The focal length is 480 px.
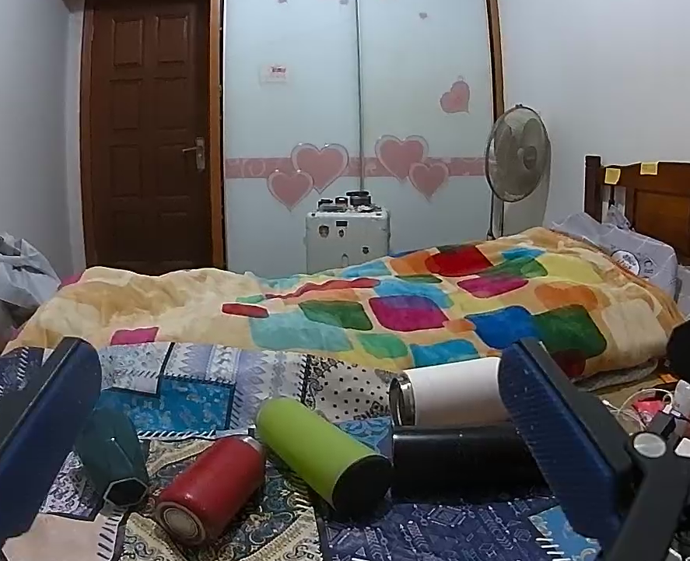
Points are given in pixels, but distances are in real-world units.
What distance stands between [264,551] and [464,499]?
0.190 m

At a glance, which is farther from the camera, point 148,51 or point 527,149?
point 148,51

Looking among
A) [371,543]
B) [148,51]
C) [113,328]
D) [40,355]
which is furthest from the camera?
[148,51]

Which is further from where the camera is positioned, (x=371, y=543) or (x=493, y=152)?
(x=493, y=152)

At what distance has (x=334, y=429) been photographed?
45.6 cm

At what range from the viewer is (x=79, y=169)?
260.7 centimetres

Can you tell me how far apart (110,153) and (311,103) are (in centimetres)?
135.0

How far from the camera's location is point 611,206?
165.0 centimetres

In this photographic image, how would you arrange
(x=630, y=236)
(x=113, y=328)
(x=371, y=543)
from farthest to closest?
(x=630, y=236) > (x=113, y=328) > (x=371, y=543)

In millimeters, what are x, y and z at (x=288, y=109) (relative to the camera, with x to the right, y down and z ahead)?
(-274, -837, 2232)

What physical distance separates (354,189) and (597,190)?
119.0 cm

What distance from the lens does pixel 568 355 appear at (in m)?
0.932

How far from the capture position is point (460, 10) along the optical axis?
2249 mm

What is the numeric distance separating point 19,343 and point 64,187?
2.185 metres

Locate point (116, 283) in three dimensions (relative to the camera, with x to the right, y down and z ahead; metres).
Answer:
(-0.502, 0.019, 0.975)

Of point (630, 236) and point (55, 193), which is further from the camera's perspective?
point (55, 193)

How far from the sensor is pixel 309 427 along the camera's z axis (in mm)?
459

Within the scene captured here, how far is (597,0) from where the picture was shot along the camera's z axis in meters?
1.495

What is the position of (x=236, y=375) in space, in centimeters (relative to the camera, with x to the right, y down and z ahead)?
(-16.8, 15.3, 73.3)

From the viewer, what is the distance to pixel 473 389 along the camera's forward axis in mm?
513

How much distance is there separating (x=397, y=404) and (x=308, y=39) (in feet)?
6.927

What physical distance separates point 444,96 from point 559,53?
693 mm

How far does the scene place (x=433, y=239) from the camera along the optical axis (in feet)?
8.223
